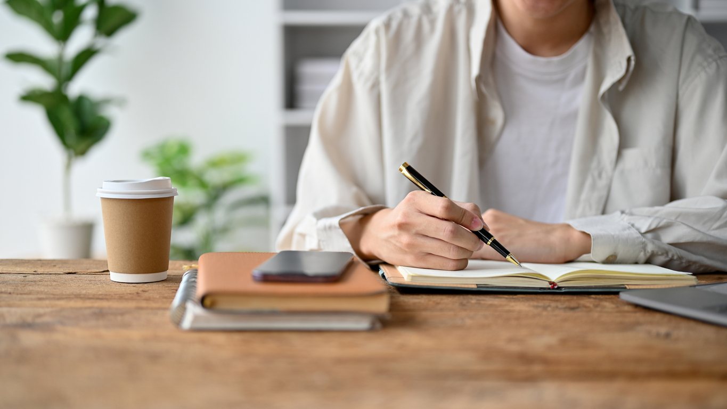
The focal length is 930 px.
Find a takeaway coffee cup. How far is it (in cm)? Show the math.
Location: (137, 227)
Opposite edges: (137, 179), (138, 281)
Apparent size = sqrt((138 - 137)^2 + (281 - 179)^2) = 102 px
Real size: about 9.8 cm
Depth = focal length * real size / apparent size = 930 * 9.8 / 102 = 89.4 cm
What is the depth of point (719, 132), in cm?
122.7
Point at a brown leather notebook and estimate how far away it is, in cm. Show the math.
Location: (285, 296)
Opposite edges: (197, 280), (388, 297)
Apparent size = sqrt((388 - 197)^2 + (297 - 280)^2) = 192 px
Real size: about 15.3 cm
Depth = focal length * real size / apparent size = 930 * 15.3 / 192 = 74.1 cm
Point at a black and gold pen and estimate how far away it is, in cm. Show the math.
Location: (438, 193)
Opposite edges: (402, 165), (521, 265)
Apparent size = sqrt((521 - 402)^2 + (265 - 165)^2) = 155 px
Real size: about 16.1 cm
Depth = focal length * real size / apparent size = 930 * 16.1 / 155 = 96.6 cm
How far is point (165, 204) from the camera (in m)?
0.890
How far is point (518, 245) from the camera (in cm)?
102.8
